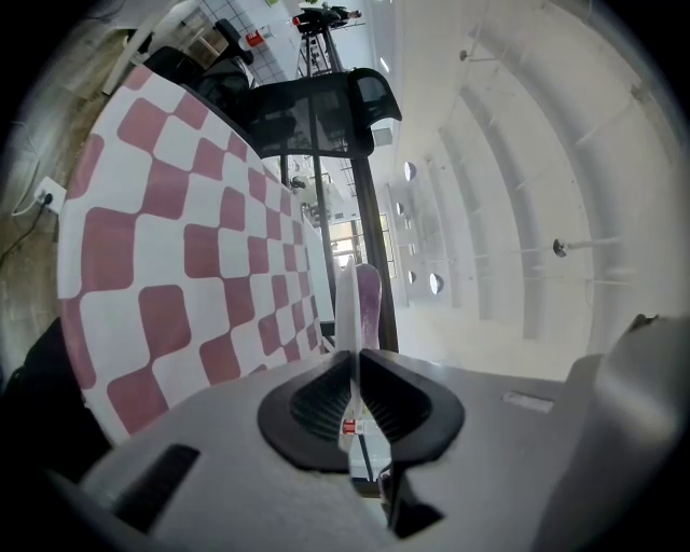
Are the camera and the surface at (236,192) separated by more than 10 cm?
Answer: Yes.
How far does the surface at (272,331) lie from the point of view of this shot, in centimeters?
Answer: Roughly 36.1 cm.
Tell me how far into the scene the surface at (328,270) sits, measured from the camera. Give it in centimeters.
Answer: Roughly 71.9 cm.
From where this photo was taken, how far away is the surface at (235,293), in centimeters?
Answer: Roughly 27.4 cm.
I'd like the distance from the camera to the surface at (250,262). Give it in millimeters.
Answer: Roughly 325 mm.
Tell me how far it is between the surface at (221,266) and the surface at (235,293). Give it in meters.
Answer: Roughly 0.057 m.
